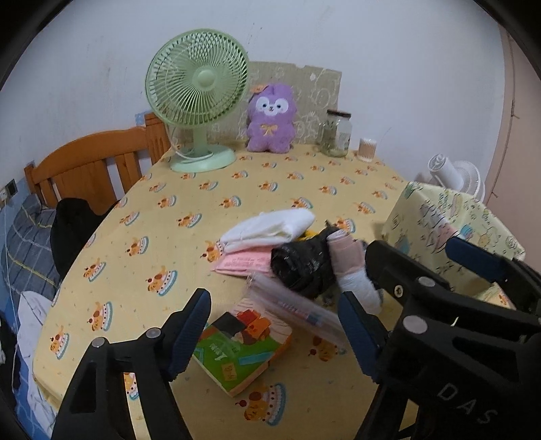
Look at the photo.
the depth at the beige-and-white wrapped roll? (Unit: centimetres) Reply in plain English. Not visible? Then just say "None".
Approximately 17 centimetres.

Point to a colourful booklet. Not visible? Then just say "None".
x=241, y=345

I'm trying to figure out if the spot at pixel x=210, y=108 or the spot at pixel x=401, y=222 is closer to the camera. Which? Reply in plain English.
Should be the spot at pixel x=401, y=222.

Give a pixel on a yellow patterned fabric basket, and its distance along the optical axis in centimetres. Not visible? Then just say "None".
x=436, y=217, 17 centimetres

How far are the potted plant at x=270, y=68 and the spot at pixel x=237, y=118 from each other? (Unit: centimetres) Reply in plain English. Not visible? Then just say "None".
None

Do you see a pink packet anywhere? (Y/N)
Y

